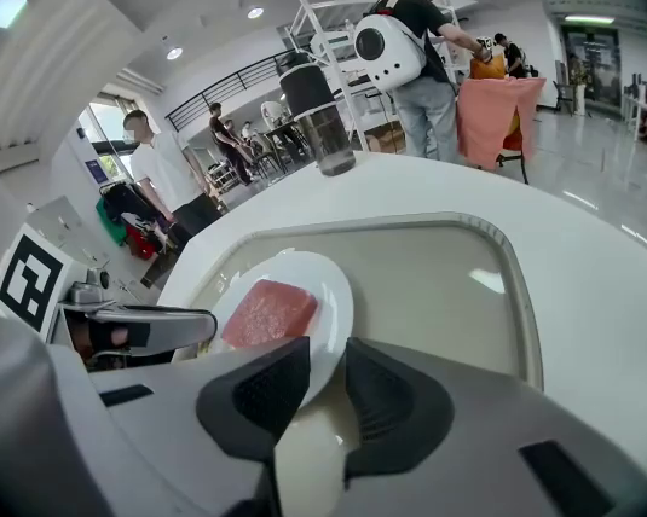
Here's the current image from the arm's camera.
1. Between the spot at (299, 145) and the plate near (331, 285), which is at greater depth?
the spot at (299, 145)
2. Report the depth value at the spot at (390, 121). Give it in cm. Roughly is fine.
146 cm or so.
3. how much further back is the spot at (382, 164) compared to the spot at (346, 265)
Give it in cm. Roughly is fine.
14 cm behind.
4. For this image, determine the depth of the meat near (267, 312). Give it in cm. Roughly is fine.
Estimated at 13 cm.
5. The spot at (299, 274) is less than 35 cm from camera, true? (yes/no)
Yes
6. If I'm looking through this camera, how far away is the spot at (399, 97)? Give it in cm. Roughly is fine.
Close to 82 cm.
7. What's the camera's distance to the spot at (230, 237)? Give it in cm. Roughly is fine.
It's 38 cm away.
